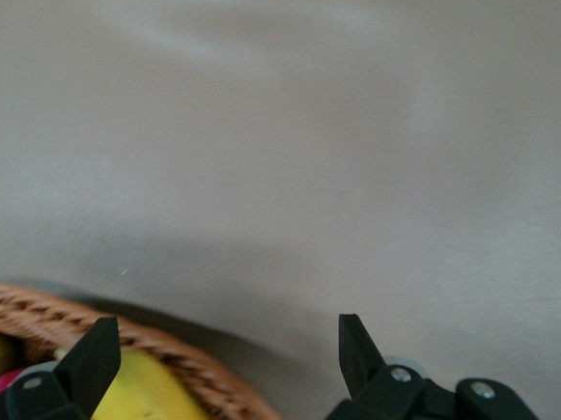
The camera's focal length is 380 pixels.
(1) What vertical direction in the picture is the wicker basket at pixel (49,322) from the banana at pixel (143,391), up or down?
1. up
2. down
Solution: 1
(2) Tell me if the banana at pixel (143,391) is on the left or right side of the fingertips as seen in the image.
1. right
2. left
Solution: 2
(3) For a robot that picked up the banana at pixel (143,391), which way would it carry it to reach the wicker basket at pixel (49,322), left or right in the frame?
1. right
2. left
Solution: 2
